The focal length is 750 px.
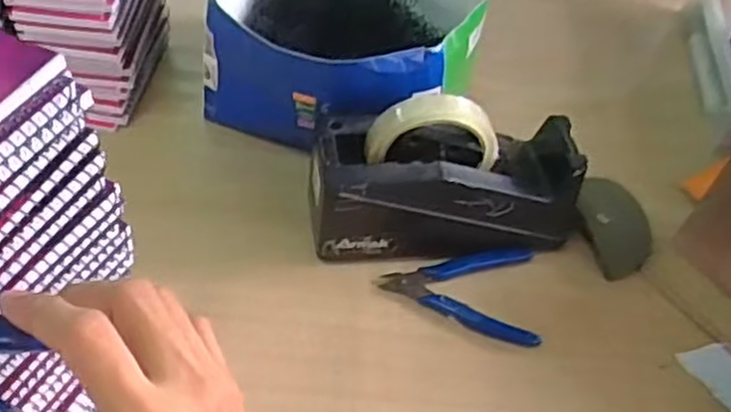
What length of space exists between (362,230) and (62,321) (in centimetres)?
37.3

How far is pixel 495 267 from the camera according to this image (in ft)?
2.111

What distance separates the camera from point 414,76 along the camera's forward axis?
60.3 centimetres

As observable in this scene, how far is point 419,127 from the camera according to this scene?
568 millimetres

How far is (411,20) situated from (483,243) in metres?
0.264

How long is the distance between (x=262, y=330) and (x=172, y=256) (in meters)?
0.109

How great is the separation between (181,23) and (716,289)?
24.05 inches

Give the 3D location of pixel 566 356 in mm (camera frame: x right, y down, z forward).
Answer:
(155, 119, 597)

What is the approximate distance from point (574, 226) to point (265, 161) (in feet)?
0.910

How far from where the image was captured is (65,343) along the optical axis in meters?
0.244

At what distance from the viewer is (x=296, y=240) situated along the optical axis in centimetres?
64.5

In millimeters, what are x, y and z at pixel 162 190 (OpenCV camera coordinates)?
(-188, -14, 676)

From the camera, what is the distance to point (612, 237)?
66.0 centimetres

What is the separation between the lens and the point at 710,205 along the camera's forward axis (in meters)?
0.651

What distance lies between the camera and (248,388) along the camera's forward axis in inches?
21.50

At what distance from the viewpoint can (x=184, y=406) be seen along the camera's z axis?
0.833 feet

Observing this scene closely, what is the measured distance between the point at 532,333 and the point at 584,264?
94mm

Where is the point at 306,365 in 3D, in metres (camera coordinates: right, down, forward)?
(-0.045, 0.122, 0.559)
